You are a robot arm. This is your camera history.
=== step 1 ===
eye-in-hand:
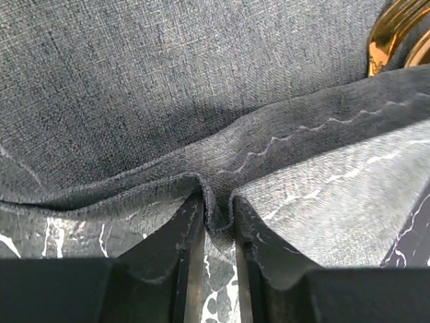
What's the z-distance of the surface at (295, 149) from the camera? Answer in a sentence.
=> The range from the camera to the surface at (295, 149) is 17.7 cm.
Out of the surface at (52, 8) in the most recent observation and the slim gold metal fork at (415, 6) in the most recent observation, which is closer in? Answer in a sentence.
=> The nearer to the camera, of the surface at (52, 8) in the most recent observation and the slim gold metal fork at (415, 6) in the most recent observation, is the surface at (52, 8) in the most recent observation.
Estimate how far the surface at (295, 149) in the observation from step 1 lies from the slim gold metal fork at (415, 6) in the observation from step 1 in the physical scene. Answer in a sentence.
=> The actual distance between the slim gold metal fork at (415, 6) in the observation from step 1 and the surface at (295, 149) in the observation from step 1 is close to 11.5 cm.
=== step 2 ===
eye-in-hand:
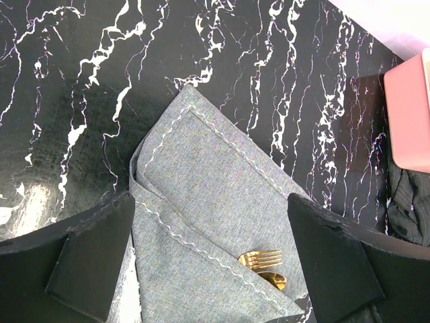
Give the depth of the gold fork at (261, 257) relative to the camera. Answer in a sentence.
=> The gold fork at (261, 257) is at a depth of 40.2 cm.
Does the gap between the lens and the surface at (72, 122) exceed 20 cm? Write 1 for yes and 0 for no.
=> 1
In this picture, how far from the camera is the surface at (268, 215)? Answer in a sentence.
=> The surface at (268, 215) sits 41.5 cm from the camera.
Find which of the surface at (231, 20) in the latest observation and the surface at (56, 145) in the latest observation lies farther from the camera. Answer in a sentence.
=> Looking at the surface at (231, 20) in the latest observation and the surface at (56, 145) in the latest observation, the one further back is the surface at (231, 20) in the latest observation.
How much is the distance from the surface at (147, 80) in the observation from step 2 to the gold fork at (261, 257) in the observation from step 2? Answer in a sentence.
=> The straight-line distance between the surface at (147, 80) in the observation from step 2 and the gold fork at (261, 257) in the observation from step 2 is 30.5 cm.
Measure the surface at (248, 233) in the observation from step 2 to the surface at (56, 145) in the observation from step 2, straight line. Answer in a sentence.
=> The estimated distance from the surface at (56, 145) in the observation from step 2 to the surface at (248, 233) in the observation from step 2 is 28.1 cm.
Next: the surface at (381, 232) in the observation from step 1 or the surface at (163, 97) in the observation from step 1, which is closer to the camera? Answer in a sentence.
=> Checking the surface at (381, 232) in the observation from step 1 against the surface at (163, 97) in the observation from step 1, the one with less depth is the surface at (163, 97) in the observation from step 1.
